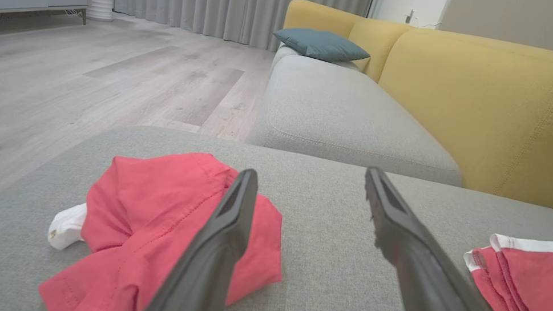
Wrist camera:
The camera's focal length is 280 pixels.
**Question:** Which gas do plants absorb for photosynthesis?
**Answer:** Carbon dioxide.

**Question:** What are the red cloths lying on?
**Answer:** A grey sofa seat.

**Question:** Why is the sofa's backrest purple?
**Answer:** The backrest isn't purple; it's yellow.

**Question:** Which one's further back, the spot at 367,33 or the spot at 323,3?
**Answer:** the spot at 323,3

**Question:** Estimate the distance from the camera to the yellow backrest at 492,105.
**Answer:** around 677 millimetres

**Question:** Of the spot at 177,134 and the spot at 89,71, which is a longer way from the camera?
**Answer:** the spot at 89,71

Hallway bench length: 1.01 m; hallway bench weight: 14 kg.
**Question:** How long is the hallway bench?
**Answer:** 1.01 m

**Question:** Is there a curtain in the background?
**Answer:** Yes, a grey one.

